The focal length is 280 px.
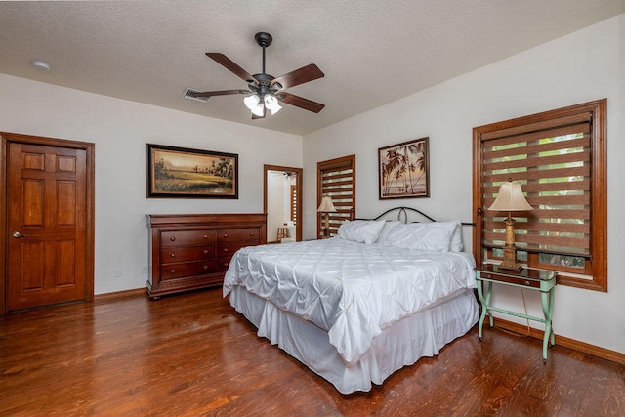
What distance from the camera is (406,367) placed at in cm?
216

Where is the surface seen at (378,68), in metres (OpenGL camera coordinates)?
(0.73, 1.54, -3.07)

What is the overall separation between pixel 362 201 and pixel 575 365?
2946 mm

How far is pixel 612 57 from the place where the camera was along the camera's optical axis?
2.28 metres

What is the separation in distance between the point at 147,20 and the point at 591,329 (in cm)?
452

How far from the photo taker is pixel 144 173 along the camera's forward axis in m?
4.12

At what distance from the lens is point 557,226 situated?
8.35 feet

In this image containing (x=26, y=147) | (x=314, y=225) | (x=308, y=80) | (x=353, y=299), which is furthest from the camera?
(x=314, y=225)

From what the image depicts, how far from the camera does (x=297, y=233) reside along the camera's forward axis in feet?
19.2

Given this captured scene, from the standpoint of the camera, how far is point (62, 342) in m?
2.57

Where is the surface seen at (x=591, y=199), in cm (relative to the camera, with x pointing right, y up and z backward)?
(237, 7, -237)

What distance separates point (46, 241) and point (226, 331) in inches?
106

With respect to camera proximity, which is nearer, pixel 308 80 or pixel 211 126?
pixel 308 80

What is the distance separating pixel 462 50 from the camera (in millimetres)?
2711

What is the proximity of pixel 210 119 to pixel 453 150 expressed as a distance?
148 inches

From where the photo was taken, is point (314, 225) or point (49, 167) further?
point (314, 225)

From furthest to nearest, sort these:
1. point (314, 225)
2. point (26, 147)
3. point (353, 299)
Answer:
point (314, 225) → point (26, 147) → point (353, 299)

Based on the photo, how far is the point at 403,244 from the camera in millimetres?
3277

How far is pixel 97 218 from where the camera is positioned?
12.4 ft

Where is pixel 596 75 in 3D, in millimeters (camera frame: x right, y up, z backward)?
(2402, 1124, -2359)

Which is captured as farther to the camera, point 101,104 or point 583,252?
point 101,104

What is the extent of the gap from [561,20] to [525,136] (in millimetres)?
953

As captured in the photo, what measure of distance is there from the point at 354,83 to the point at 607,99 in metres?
2.32
